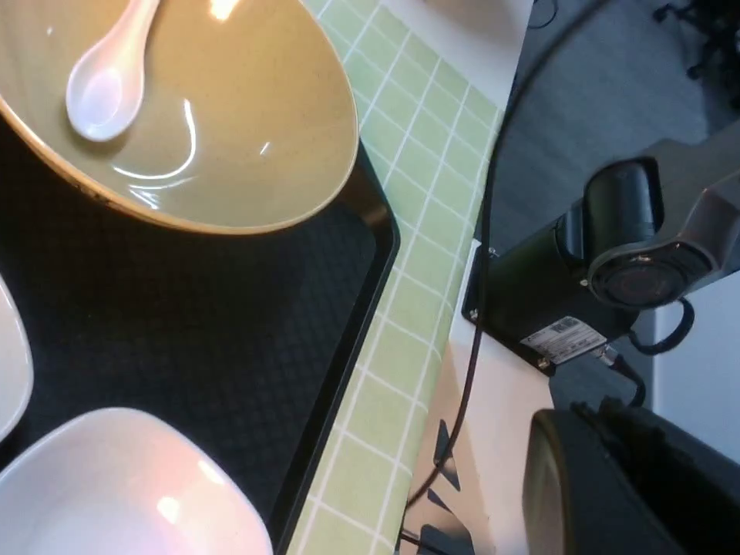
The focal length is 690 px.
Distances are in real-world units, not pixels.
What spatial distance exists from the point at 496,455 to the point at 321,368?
0.516 feet

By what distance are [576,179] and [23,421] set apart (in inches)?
90.35

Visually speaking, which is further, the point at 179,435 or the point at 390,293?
the point at 390,293

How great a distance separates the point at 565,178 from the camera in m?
2.367

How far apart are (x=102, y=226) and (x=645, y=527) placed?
359mm

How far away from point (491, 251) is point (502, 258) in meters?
0.014

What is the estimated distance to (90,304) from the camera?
36.1 centimetres

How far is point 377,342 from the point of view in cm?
47.0

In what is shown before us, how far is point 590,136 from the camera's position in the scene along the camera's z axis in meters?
2.621

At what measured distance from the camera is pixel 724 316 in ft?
6.754

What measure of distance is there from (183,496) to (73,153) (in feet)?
0.668

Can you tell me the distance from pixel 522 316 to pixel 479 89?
284mm

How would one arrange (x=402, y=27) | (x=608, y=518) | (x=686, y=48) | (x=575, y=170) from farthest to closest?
(x=686, y=48)
(x=575, y=170)
(x=402, y=27)
(x=608, y=518)

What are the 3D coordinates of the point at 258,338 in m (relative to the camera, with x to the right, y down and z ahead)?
(-0.066, 0.037, 0.411)

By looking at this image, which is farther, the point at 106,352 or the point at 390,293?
the point at 390,293

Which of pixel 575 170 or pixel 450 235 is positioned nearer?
pixel 450 235

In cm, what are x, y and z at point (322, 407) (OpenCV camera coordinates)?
(-2.8, 7.8, 41.3)

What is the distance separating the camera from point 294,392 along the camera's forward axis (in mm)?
406

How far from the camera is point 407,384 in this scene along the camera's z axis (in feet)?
1.534

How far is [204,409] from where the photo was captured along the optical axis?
1.208ft

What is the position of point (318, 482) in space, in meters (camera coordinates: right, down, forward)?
(-0.029, 0.116, 0.391)

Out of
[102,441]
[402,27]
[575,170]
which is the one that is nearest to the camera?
[102,441]

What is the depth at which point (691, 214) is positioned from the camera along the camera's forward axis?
1.428 feet
